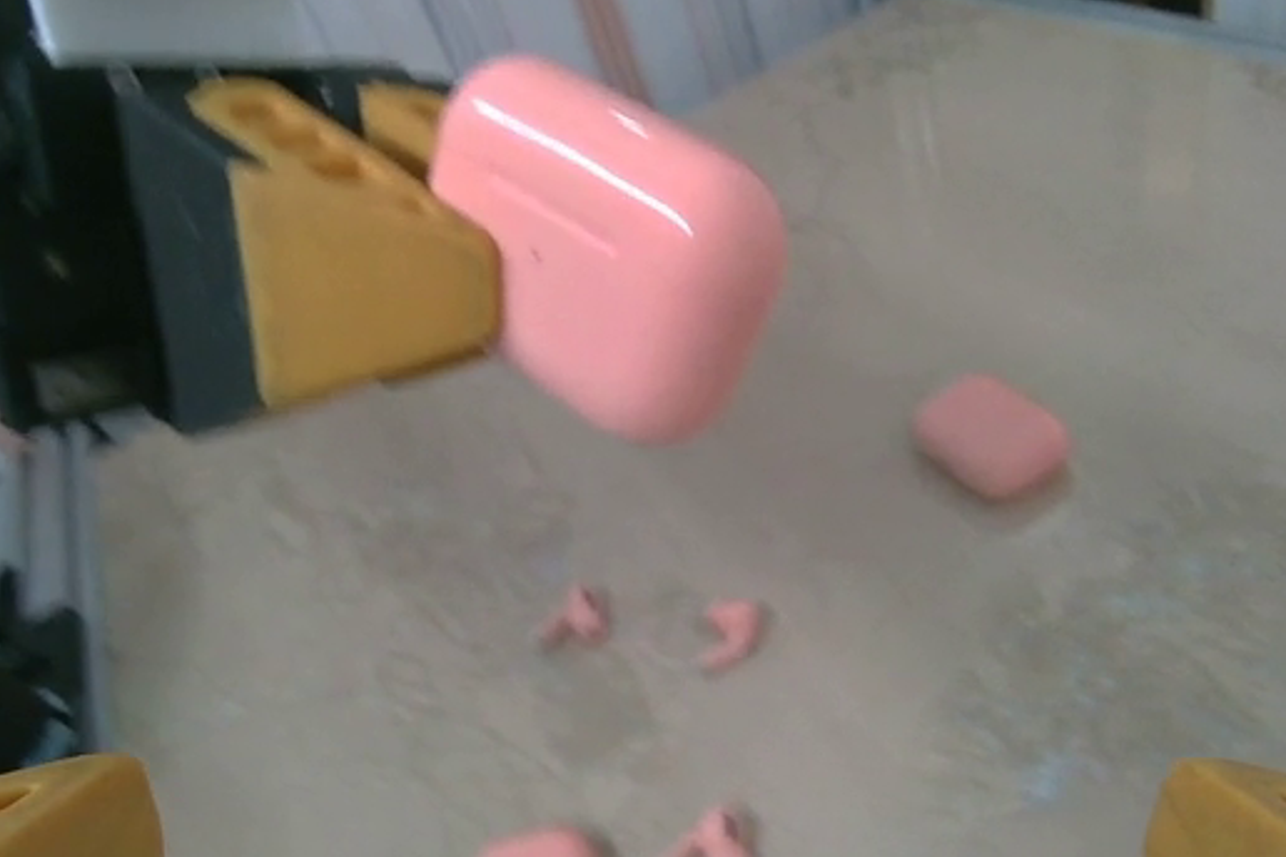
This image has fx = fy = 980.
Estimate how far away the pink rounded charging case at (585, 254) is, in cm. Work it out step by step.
Actual size ≈ 4.1 cm
Edge pixels: (524, 369), (659, 116)
Size in the image = √((659 - 524)² + (369 - 116)²) = 287 px
Distance = focal length × actual size / size in the image = 980 × 4.1 / 287 = 14.0 cm
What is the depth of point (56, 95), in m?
0.164
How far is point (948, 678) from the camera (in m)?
0.344
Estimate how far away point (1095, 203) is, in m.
0.508
